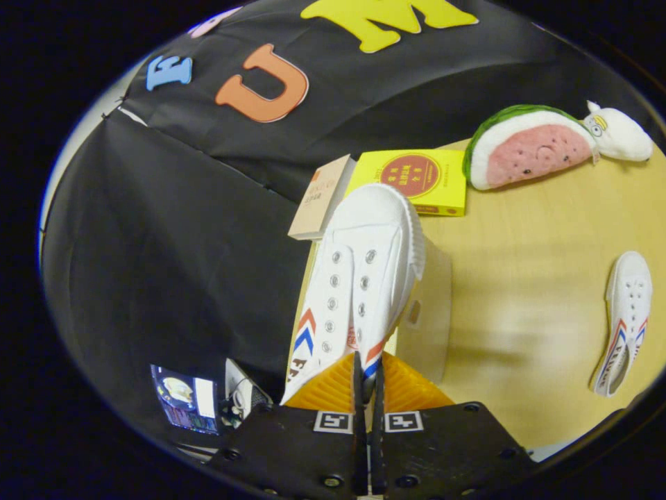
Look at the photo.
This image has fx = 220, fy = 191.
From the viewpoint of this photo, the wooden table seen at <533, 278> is 24.0 centimeters away.
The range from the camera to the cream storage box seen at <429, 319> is 26.4 centimeters.
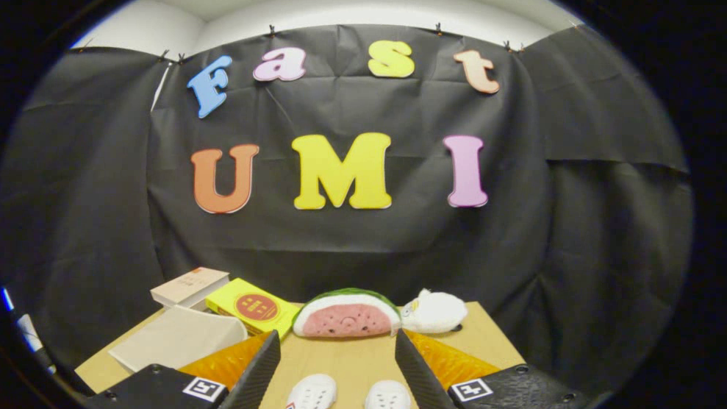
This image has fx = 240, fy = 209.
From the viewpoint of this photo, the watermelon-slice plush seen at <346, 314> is 53.6 centimeters away.
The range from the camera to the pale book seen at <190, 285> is 53.2 centimeters.
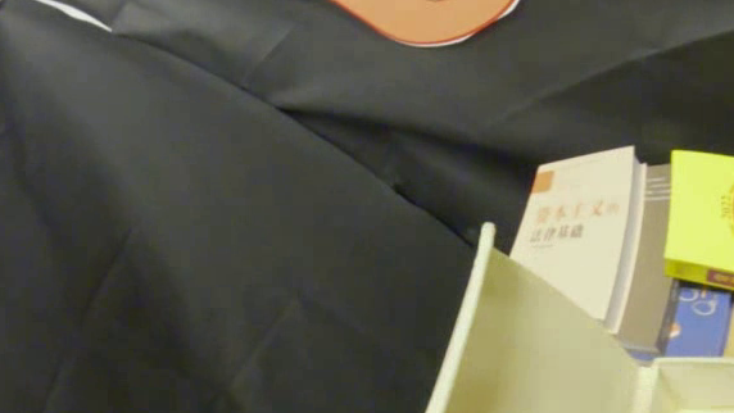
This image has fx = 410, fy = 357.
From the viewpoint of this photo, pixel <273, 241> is 71.6 centimeters away.
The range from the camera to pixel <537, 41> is 51.1 centimeters.
